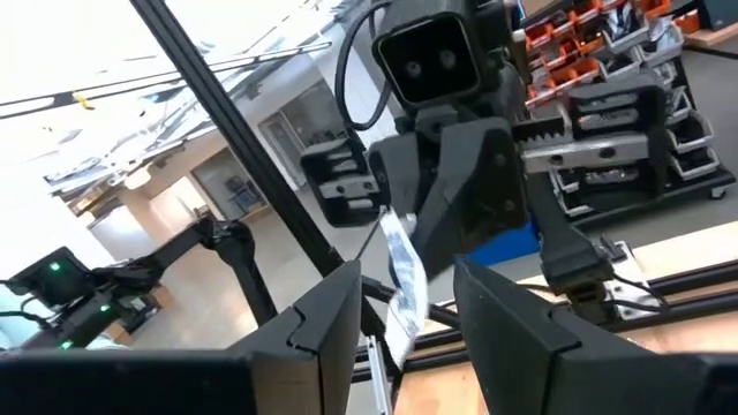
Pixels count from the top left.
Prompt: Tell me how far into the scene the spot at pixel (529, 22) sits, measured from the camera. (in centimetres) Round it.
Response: approximately 177 centimetres

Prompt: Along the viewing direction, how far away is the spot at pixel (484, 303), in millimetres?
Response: approximately 83 millimetres

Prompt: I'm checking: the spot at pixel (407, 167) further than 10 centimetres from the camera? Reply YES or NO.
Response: YES

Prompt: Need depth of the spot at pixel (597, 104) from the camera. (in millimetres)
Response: approximately 162 millimetres

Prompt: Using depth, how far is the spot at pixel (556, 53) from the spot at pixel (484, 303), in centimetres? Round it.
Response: approximately 212 centimetres

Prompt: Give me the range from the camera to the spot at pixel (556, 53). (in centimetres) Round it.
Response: approximately 184 centimetres

